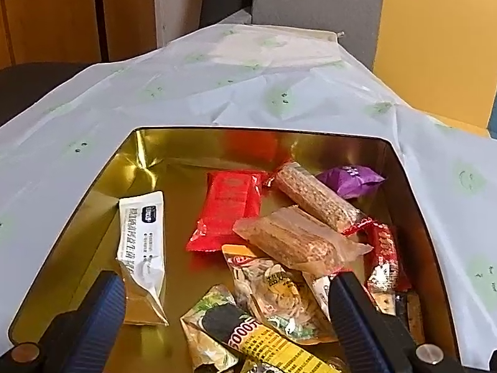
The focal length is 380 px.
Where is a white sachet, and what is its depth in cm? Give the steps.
Location: (141, 237)
Edge pixels: (117, 260), (164, 258)
Span in the image = sqrt((164 - 117)^2 + (260 - 258)^2) = 47 px
True span: about 3.9 cm
Distance = focal length * true span / span in the image = 380 * 3.9 / 47 = 31.5 cm
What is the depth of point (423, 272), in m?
0.251
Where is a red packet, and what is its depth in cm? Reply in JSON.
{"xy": [228, 209], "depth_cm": 33.6}
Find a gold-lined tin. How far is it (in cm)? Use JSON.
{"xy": [85, 212], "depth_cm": 30.5}
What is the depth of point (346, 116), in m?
0.512
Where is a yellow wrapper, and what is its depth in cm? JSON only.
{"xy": [283, 362], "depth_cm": 20.3}
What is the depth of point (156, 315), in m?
0.248
